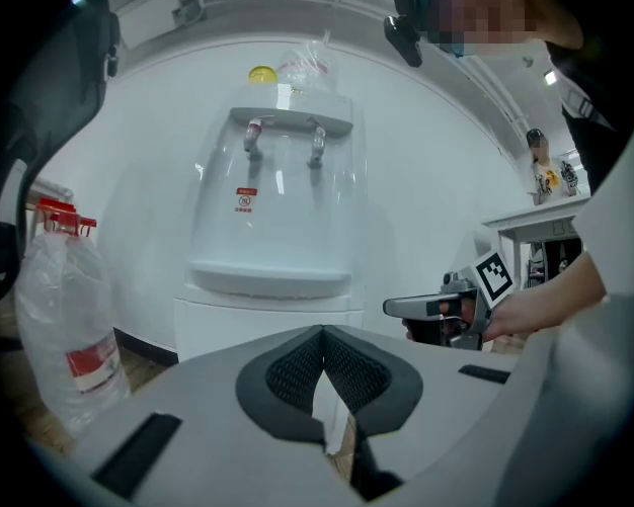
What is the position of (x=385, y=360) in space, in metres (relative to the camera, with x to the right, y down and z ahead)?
(0.030, 0.048, 0.057)

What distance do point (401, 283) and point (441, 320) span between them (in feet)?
1.403

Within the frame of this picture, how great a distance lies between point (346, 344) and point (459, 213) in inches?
40.18

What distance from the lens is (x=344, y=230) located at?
0.241m

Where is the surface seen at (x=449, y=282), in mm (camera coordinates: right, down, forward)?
(212, 48, 198)

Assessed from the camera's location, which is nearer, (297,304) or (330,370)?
(330,370)

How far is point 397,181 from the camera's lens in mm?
590

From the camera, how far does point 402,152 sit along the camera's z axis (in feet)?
2.010

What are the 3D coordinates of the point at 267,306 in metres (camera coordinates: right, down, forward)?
(-0.066, 0.071, 0.194)

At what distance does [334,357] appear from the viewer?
0.088 m

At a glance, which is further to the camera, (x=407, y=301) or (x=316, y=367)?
(x=407, y=301)

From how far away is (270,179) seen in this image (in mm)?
240

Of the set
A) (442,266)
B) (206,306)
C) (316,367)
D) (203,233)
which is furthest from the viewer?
(442,266)

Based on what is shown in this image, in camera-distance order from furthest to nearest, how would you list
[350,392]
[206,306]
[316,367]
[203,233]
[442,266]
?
1. [442,266]
2. [203,233]
3. [206,306]
4. [316,367]
5. [350,392]

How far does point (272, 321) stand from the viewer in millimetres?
197

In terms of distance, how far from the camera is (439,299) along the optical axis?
16.5cm

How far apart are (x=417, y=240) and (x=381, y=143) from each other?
0.484 metres

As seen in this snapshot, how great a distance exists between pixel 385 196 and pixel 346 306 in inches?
20.75

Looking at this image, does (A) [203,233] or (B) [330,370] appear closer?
(B) [330,370]

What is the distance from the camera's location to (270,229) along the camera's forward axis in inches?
9.21

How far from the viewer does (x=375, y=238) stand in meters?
0.550

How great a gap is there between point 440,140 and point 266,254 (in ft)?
4.075

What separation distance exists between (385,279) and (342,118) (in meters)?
0.520
